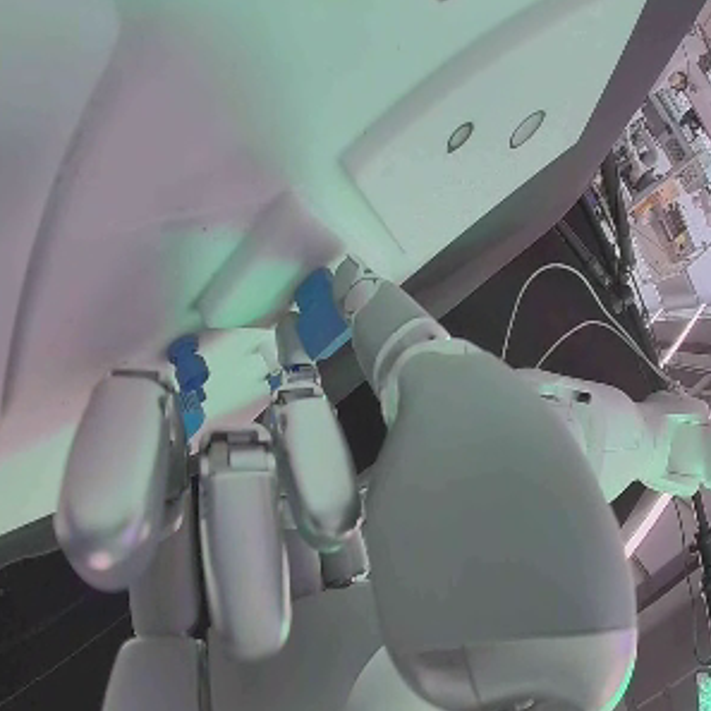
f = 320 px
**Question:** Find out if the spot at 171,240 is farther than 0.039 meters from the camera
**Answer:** Yes

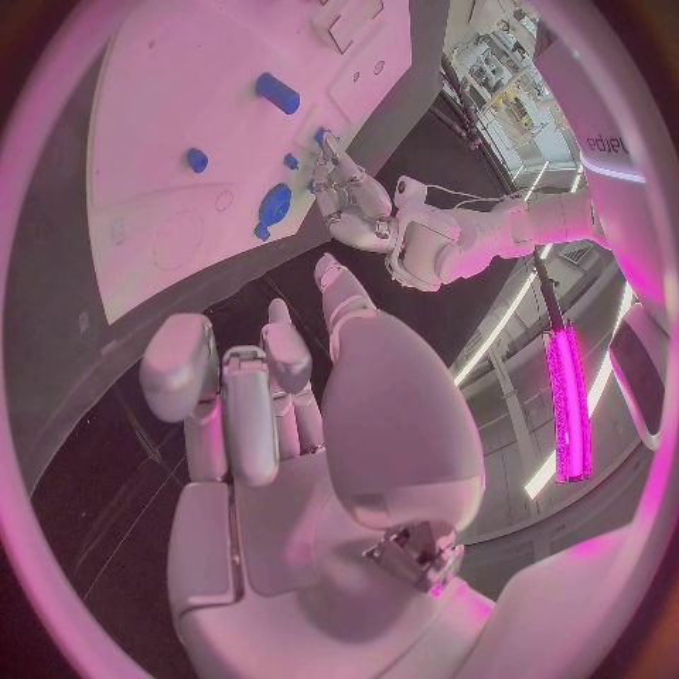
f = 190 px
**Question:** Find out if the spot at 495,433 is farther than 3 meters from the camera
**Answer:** No

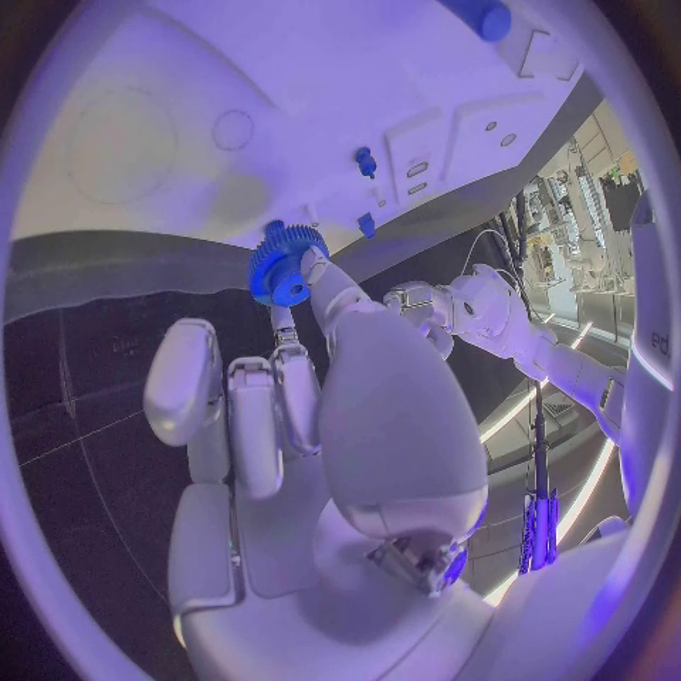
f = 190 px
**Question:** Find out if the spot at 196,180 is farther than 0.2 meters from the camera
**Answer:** No

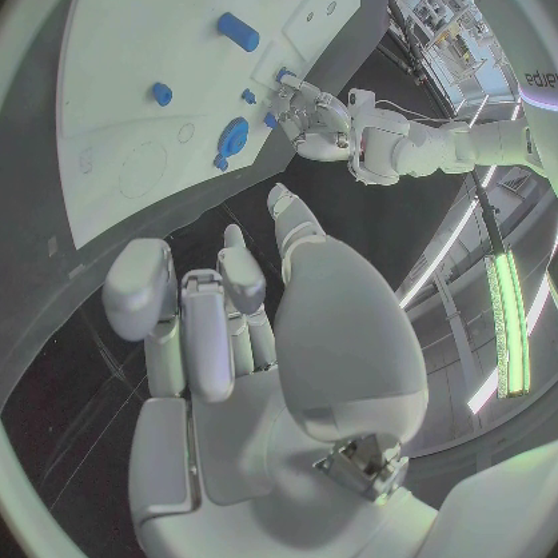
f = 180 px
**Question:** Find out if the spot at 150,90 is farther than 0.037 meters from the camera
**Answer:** Yes

